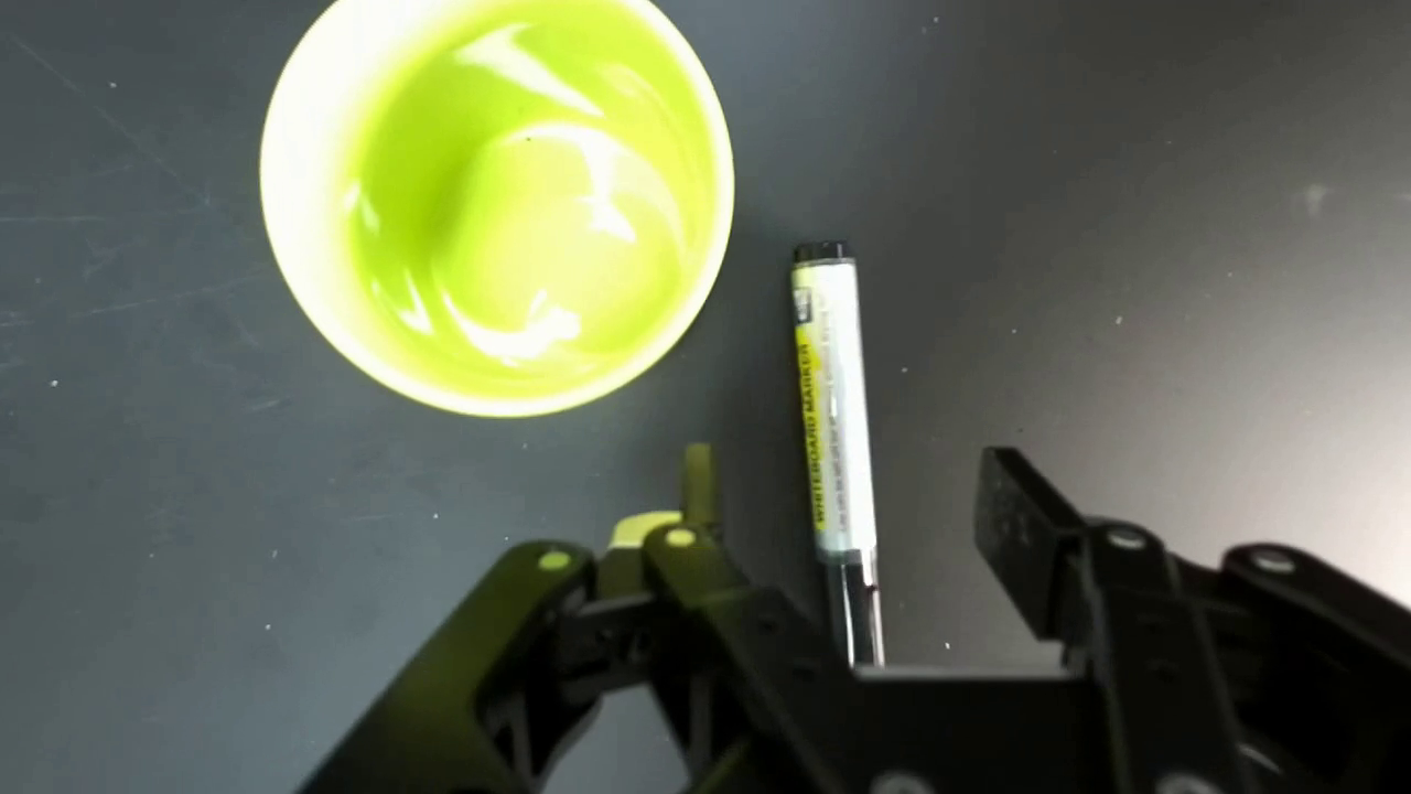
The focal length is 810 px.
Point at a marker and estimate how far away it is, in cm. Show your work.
Pixel: (825, 266)
Endpoints: (807, 457), (868, 452)
Apparent size = √((868 - 807)² + (457 - 452)²) = 61 px
Actual size ≈ 1.8 cm
Distance = focal length × actual size / apparent size = 810 × 1.8 / 61 = 23.9 cm
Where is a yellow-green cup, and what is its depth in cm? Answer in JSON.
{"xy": [497, 174], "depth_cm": 23.6}
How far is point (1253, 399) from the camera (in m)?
0.258
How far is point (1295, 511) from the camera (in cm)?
26.1
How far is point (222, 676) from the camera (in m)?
0.245
